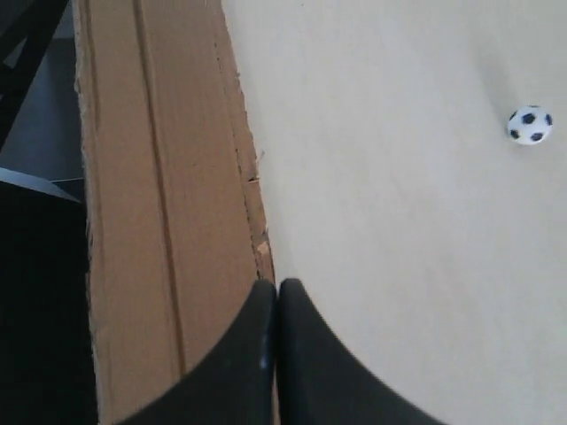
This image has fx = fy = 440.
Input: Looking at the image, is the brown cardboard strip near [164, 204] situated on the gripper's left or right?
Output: Left
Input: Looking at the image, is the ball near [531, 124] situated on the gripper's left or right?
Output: Right
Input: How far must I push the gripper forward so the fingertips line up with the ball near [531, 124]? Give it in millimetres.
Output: About 320 millimetres
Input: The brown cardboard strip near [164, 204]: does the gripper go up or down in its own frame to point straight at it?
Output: Down
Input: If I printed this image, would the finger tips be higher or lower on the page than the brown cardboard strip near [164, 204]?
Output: Lower
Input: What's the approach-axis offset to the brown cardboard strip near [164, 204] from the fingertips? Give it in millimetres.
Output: About 189 millimetres
